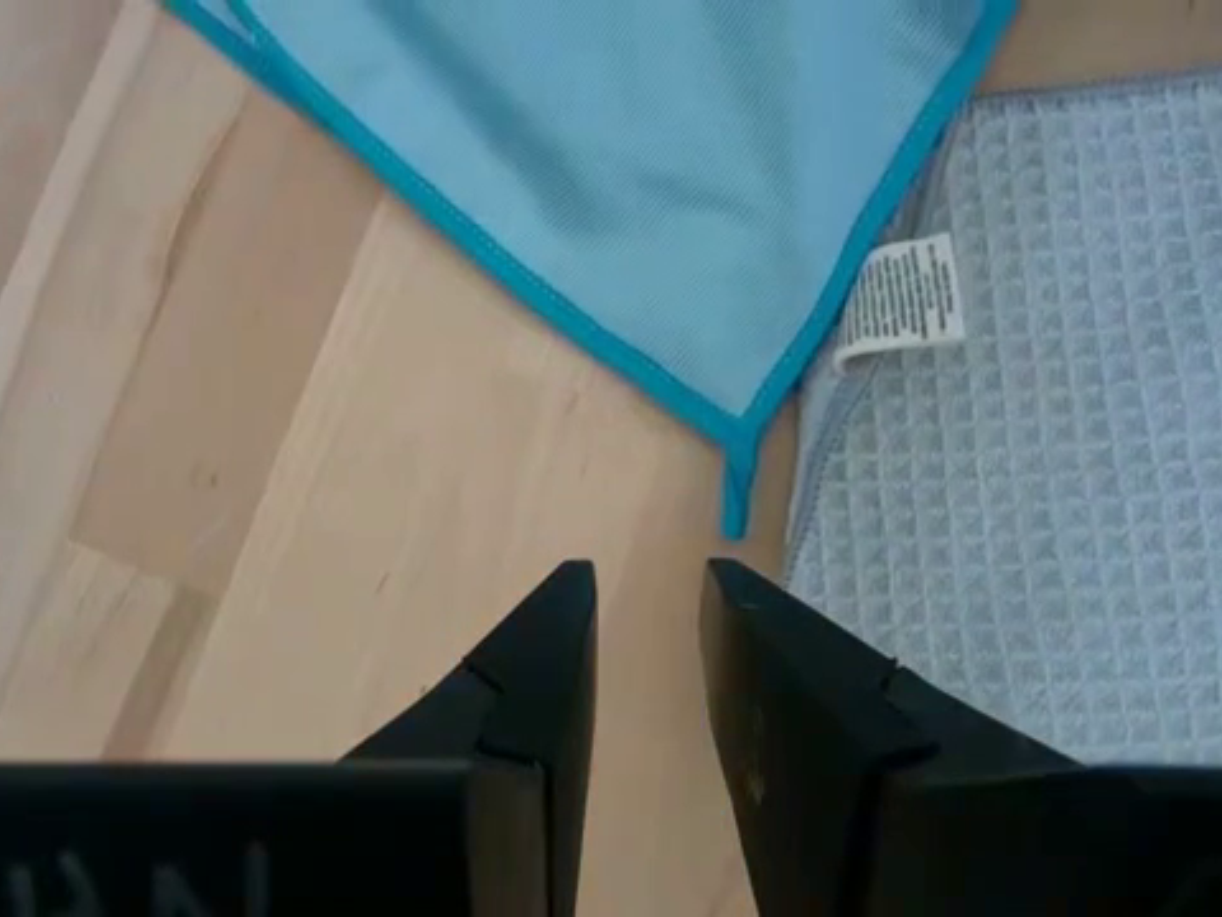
What's the grasp width for the small white tag seen at (x=899, y=317)? In centimetres, please. Answer: 2.7
